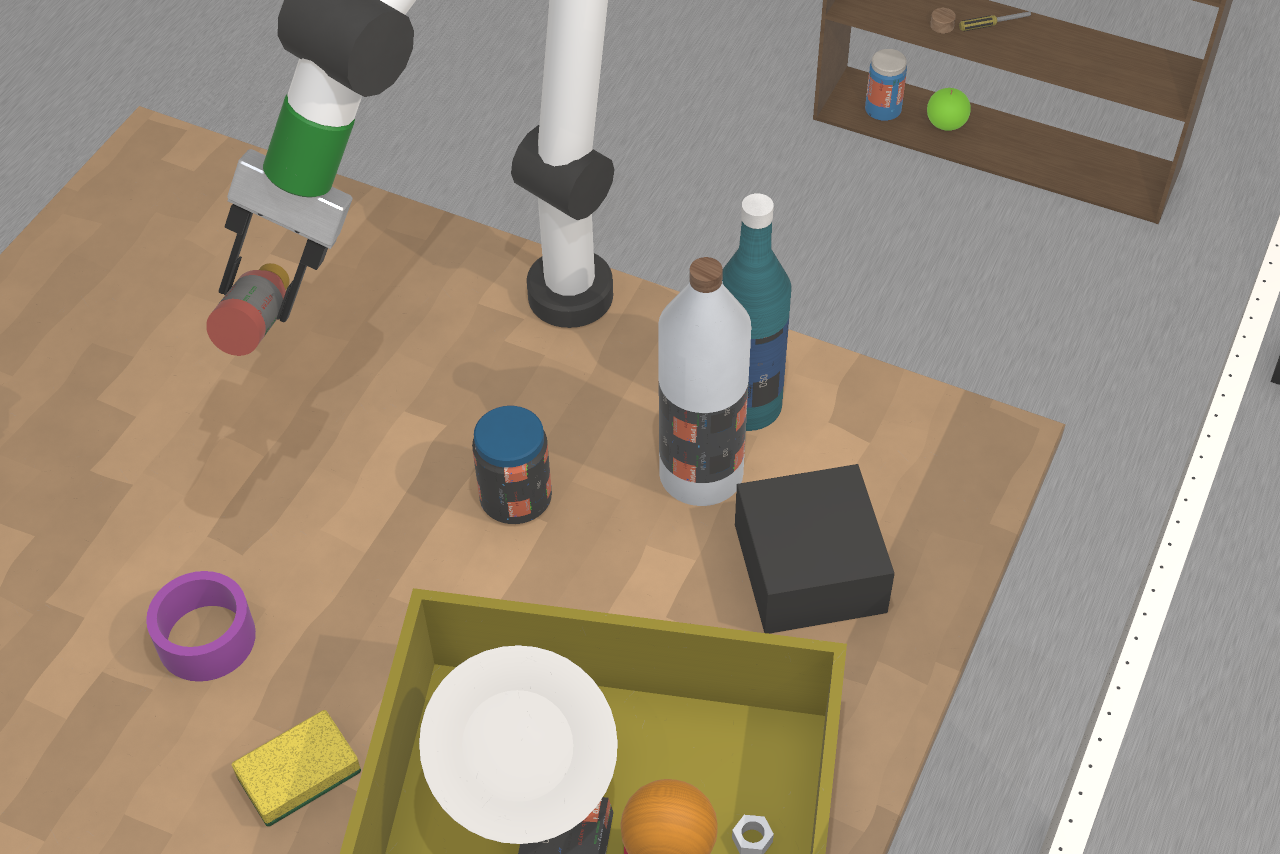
In this picture, how far from the camera is the box at pixel (813, 549)?
Answer:
About 1.76 m.
How much distance separates the camera from the plate at pixel (518, 744)?
Answer:
The depth is 1.60 m.
depth of the jar at pixel (512, 465)
Answer:
That's 1.79 m.
Tell me how far into the scene the bottle at pixel (763, 308) sits, measured from the camera.
Answer:
Roughly 1.79 m.
Estimate the real-world distance between the spot at (197, 211) and the spot at (673, 850).
Answer:
About 1.03 m, straight-line.
Estimate the distance between the camera and the spot at (673, 850).
Answer:
Approximately 1.52 m.
